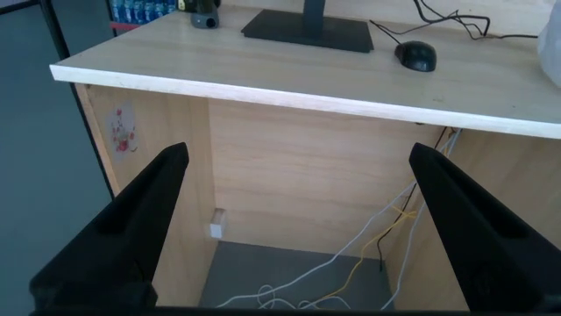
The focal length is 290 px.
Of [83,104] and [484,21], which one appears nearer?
[83,104]

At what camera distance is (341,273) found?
111.6 cm

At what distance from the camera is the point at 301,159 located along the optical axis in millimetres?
906

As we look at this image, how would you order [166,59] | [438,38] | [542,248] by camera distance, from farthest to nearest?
1. [438,38]
2. [166,59]
3. [542,248]

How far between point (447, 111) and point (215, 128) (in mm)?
660

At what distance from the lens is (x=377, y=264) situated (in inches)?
44.81

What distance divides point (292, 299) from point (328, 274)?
171 mm

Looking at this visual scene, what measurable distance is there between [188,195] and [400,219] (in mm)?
739

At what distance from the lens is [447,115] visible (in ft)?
1.045

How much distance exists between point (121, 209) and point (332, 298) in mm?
1118

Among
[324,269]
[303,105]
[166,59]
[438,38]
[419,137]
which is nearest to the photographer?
[303,105]

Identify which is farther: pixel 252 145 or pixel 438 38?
pixel 252 145

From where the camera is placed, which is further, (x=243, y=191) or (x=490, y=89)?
(x=243, y=191)

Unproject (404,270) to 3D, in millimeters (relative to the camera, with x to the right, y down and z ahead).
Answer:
(460, 379, 1017)

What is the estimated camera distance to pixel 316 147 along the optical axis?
87.3cm

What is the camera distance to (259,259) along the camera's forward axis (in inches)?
45.00

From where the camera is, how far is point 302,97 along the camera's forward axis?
32.4cm

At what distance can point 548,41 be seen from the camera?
0.425 metres

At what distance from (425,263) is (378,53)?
726 mm

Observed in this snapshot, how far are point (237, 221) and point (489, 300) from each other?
107.9cm

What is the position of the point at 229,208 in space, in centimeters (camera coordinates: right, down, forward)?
(-18.0, 16.3, 107.7)

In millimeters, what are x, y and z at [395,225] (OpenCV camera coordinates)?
(437, 220, 1042)

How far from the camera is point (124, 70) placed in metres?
0.341
